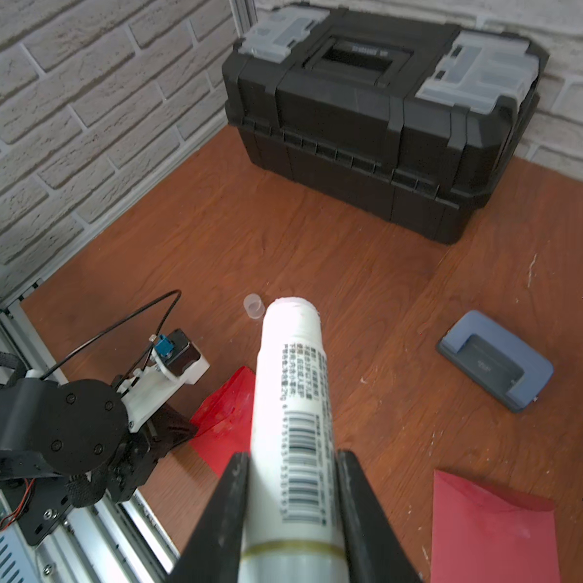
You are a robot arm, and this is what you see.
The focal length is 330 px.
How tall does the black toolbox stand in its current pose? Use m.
Roughly 0.182 m.

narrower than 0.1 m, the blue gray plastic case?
Yes.

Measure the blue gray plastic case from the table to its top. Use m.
Roughly 0.050 m.

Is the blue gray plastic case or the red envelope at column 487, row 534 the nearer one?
The red envelope.

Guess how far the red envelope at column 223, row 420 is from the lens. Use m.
Roughly 0.411 m.

